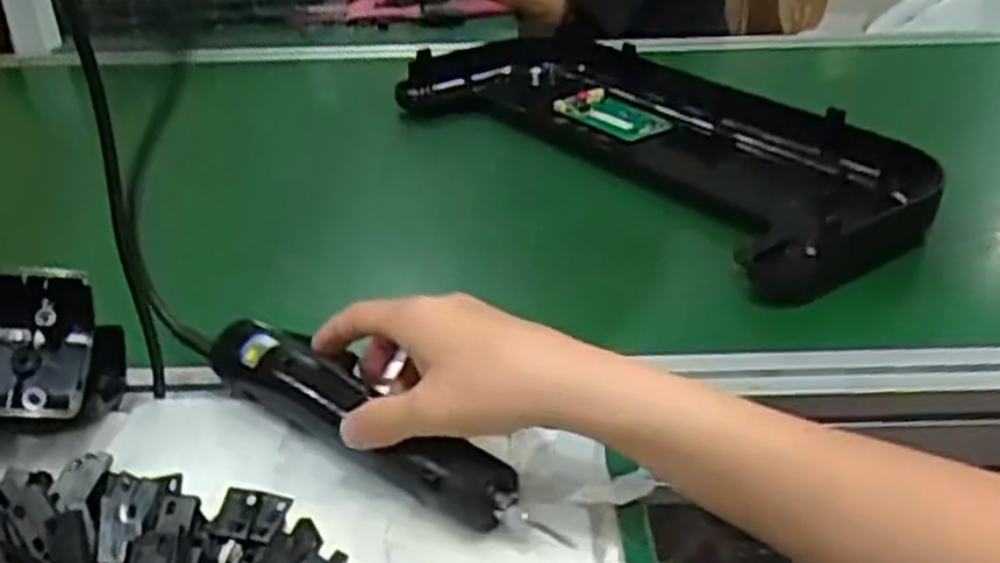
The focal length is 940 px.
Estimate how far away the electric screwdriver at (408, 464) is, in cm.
46.6
